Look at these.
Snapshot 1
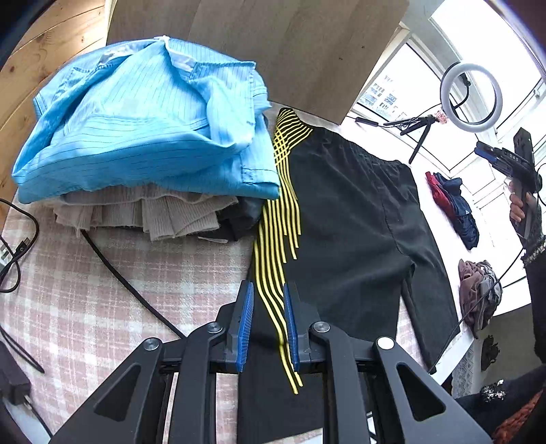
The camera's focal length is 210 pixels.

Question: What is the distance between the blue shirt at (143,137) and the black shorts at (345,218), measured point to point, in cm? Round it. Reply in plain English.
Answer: 26 centimetres

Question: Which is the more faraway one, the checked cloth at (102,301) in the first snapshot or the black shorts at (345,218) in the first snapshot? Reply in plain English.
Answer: The black shorts, by depth.

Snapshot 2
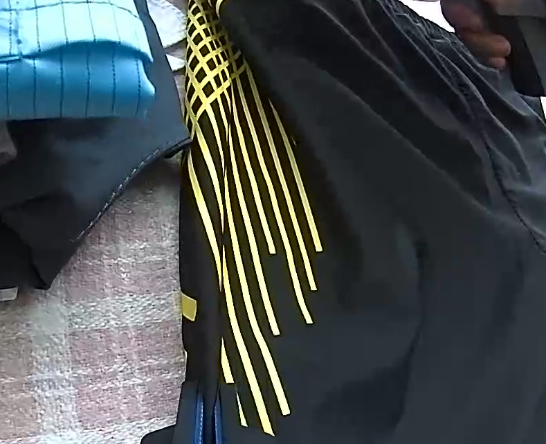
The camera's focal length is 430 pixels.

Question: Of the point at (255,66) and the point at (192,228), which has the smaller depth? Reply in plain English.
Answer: The point at (192,228) is closest.

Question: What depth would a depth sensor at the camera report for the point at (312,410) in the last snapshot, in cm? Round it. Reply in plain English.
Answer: Its depth is about 14 centimetres.

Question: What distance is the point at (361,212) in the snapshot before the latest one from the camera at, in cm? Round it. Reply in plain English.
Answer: Around 30 centimetres.

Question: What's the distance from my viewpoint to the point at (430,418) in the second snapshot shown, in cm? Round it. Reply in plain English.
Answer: I'd estimate 15 centimetres.

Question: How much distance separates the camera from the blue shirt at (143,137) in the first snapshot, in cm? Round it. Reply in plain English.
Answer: 10 centimetres, roughly.

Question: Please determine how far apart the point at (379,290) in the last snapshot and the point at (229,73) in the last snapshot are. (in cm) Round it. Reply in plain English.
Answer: The distance is about 12 centimetres.

